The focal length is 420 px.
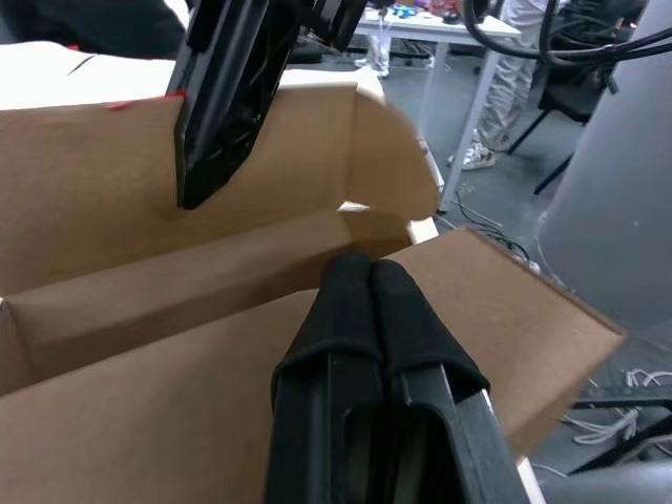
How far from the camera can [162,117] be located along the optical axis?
158 millimetres

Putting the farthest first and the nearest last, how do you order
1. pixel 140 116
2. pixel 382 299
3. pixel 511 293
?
pixel 140 116 > pixel 511 293 > pixel 382 299

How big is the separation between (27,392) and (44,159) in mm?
97

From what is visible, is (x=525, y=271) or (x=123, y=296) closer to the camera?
(x=525, y=271)

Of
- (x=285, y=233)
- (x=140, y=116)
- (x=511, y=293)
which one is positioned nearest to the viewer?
(x=511, y=293)

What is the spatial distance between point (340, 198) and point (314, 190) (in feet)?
0.052

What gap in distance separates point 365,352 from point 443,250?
7.0 cm

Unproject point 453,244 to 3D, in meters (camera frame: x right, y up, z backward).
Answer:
(0.037, 0.003, -0.128)

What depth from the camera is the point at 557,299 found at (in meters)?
0.114

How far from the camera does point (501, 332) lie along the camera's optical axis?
10.3 cm

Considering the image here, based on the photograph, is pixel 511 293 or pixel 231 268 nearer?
pixel 511 293

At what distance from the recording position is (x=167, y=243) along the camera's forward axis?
0.192 meters

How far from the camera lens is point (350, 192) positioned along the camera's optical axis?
23.6 cm

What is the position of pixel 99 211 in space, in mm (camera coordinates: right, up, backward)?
(-97, 17, -171)

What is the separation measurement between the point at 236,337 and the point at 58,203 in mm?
112

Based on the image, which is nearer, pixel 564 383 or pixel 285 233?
pixel 564 383

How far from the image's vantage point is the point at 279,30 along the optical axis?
0.464ft

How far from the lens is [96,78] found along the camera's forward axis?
540 mm

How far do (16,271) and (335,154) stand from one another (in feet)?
0.510

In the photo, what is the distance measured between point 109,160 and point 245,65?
0.066 meters

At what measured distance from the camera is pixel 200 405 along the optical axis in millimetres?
85

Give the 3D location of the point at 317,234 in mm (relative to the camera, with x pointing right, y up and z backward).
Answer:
(-9, 10, -227)

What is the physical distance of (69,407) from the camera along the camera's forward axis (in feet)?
0.286
